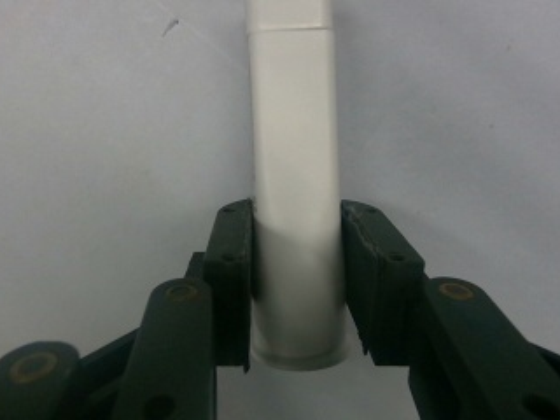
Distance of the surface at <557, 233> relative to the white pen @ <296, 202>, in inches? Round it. 3 in
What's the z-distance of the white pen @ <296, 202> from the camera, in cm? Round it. 8 cm
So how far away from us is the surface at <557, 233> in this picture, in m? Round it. 0.11 m
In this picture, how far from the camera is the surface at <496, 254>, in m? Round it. 0.11 m
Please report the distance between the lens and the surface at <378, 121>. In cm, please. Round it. 10 cm
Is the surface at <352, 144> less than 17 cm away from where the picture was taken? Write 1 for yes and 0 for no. 1
